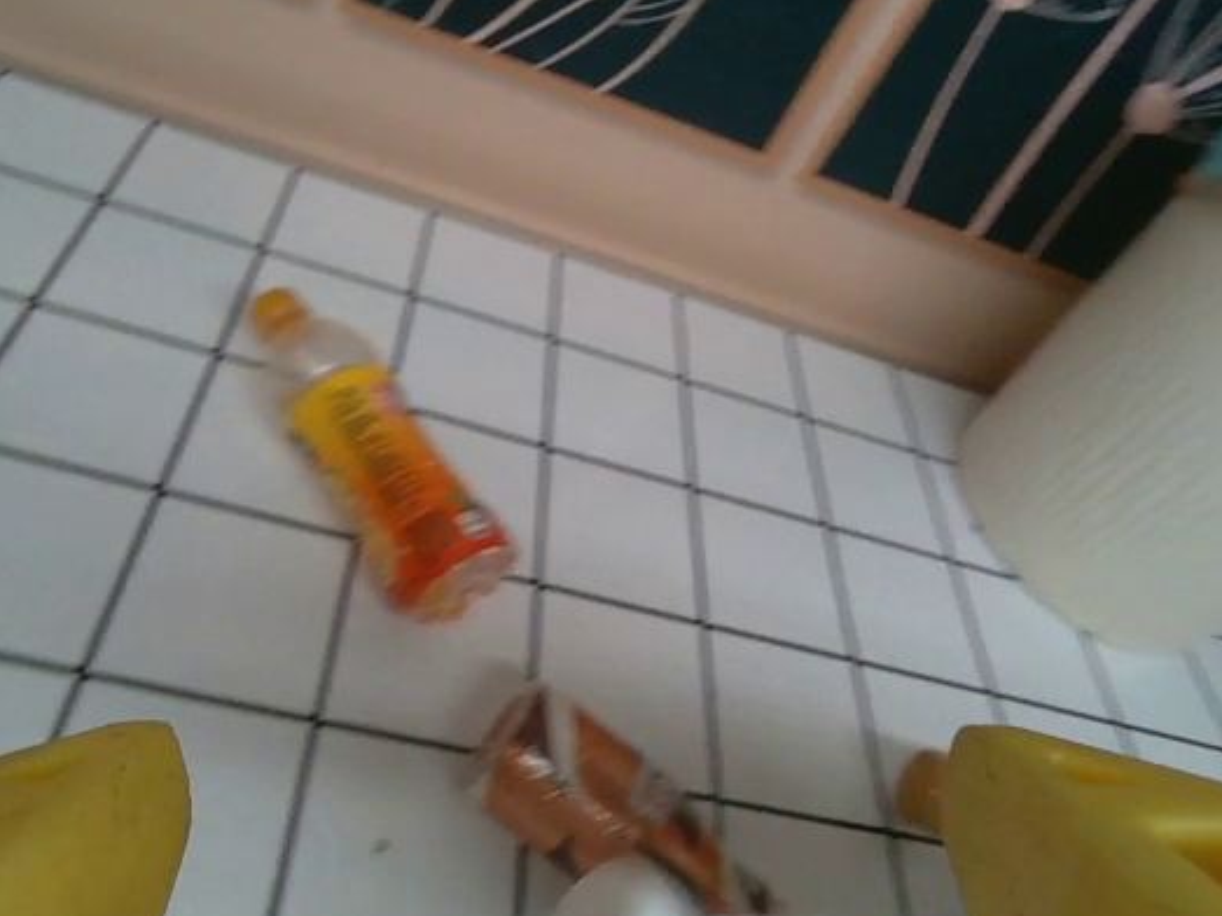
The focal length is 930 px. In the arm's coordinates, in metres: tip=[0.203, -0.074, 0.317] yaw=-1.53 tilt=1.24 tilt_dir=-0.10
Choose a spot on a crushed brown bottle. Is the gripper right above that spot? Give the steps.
Crushed brown bottle: pixel (580, 790)
Going straight down, the gripper lands: below the image
Error right in the image ≈ 0.111 m
Error up in the image ≈ 0.108 m
Image right, in the arm's axes = (cos(yaw), sin(yaw)) = (cos(-1.53), sin(-1.53)) = (0.041, -0.999)
Image up, in the arm's axes = (-sin(yaw), cos(yaw)) = (0.999, 0.041)
Move = error right · image right + error up · image up = 0.111 · (0.041, -0.999) + 0.108 · (0.999, 0.041) = (0.112, -0.106) m
Target = tip + move = (0.203, -0.074) + (0.112, -0.106) = (0.315, -0.180) m
Distance to move = √(0.112² + (-0.106)²) = 0.154 m
Lined up (within 0.02 m)? 0.154 ≥ 0.02, so no
